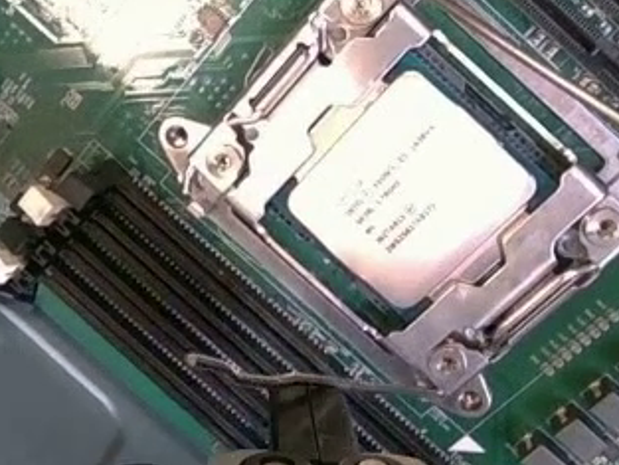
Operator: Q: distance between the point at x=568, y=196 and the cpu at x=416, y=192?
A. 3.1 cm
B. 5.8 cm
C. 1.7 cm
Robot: A
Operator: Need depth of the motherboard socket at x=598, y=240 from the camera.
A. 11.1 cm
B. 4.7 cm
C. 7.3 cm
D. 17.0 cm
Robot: D
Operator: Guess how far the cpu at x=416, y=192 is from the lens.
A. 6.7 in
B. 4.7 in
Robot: A
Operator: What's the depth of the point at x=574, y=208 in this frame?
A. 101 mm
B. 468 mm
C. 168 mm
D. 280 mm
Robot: C
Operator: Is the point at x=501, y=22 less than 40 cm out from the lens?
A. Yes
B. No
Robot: A
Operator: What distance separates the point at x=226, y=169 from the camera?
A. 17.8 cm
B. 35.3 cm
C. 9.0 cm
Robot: A
